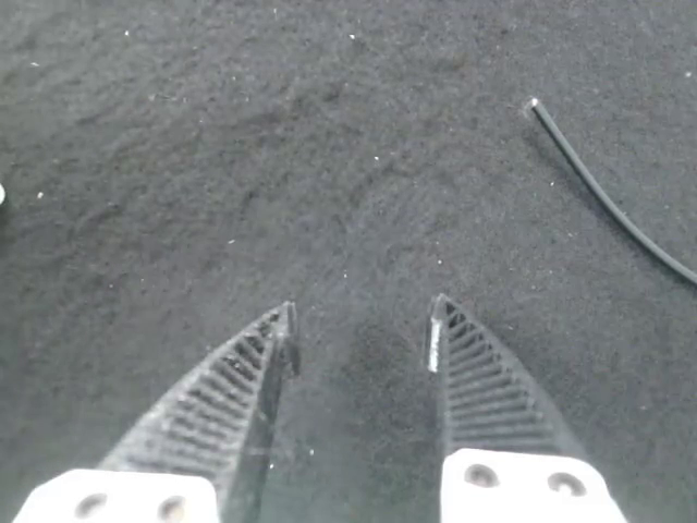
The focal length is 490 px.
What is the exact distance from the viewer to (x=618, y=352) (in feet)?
0.507

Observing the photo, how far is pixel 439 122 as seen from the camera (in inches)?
6.64

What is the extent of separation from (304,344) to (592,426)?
0.090 meters

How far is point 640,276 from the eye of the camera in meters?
0.161

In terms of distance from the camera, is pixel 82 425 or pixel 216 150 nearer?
pixel 82 425

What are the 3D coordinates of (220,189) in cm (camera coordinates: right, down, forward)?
(-3.9, -2.1, 15.8)

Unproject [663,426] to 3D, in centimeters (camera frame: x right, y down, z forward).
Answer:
(9.8, 5.2, 15.0)

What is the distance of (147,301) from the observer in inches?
5.88

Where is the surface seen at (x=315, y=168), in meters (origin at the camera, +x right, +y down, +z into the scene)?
(-0.009, -0.028, 0.162)

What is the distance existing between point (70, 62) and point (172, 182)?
0.055 m

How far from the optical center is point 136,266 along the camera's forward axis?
0.151 m

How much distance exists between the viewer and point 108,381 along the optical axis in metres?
0.143

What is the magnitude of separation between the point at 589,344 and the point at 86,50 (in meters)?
0.189

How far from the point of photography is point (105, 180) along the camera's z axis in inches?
6.17

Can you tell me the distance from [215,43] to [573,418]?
167 mm

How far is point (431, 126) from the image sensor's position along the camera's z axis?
0.551ft

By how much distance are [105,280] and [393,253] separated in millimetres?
89

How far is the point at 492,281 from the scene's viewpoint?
0.516 ft

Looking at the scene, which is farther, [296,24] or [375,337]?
[296,24]

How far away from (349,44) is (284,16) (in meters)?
0.024

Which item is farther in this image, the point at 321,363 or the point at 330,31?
the point at 330,31
